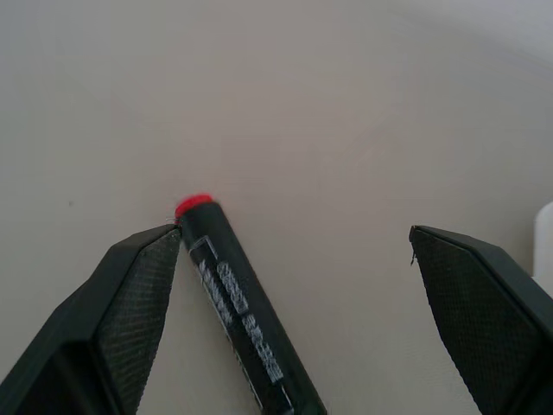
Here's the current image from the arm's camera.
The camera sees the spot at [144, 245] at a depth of 0.076 metres.
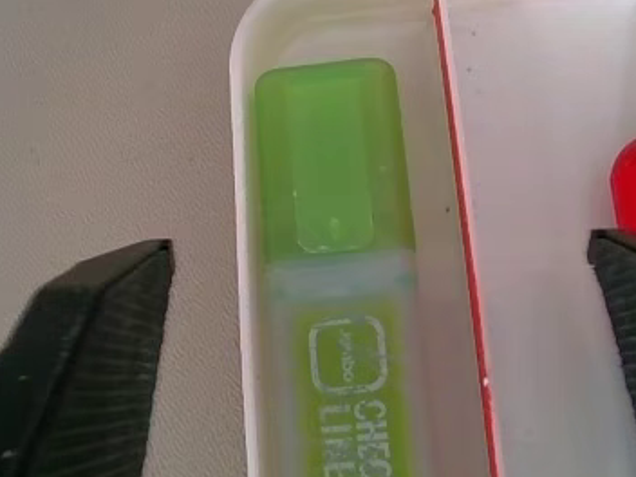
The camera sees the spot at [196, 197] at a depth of 0.127 metres.
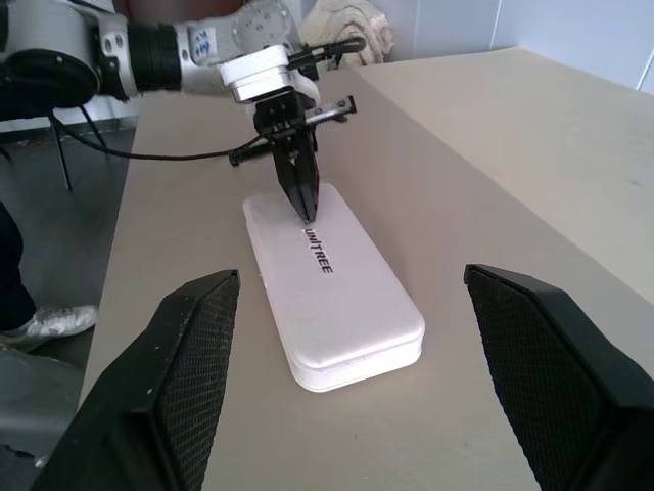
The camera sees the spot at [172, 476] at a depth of 0.062 metres.
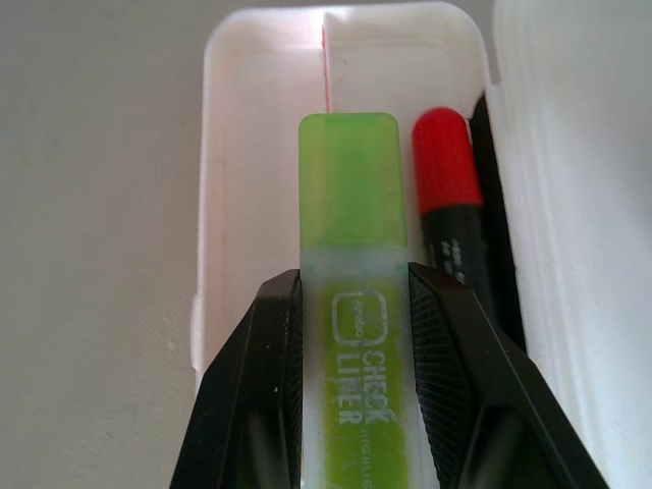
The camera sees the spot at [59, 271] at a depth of 0.119 metres.
